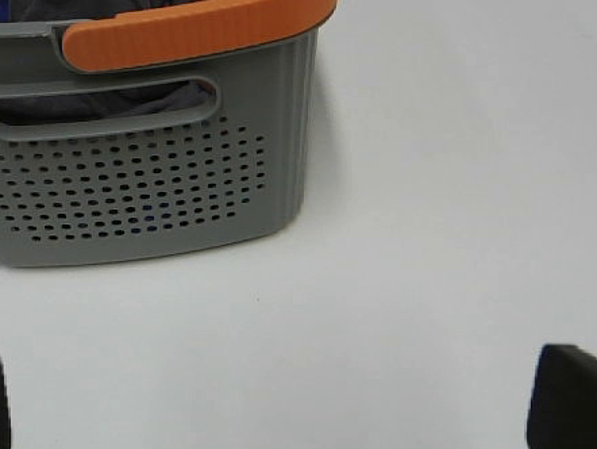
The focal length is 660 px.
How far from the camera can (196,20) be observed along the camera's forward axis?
30.6 centimetres

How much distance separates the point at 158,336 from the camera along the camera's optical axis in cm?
41.2

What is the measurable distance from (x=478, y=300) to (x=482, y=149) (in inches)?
5.78

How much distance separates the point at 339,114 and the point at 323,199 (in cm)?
9.9

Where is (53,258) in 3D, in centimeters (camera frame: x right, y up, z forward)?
(-16.0, -2.3, 43.0)

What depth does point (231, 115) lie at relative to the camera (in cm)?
36.5

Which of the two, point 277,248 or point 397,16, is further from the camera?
point 397,16

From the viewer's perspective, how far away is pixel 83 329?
1.358ft

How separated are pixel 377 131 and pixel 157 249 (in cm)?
21.0

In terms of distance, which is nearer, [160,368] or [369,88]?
[160,368]

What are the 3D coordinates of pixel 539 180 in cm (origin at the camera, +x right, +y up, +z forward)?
(17.9, 3.3, 50.8)

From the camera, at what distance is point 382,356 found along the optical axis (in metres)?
0.41

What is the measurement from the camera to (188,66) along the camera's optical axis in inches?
12.89

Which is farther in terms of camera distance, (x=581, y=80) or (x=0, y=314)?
(x=581, y=80)

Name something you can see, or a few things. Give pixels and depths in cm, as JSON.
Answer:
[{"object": "orange-rimmed grey basket", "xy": [143, 188], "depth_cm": 39.1}]

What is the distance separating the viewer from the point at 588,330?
1.384ft

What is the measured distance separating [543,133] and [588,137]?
0.03 m

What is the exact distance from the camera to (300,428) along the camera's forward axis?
0.38 metres
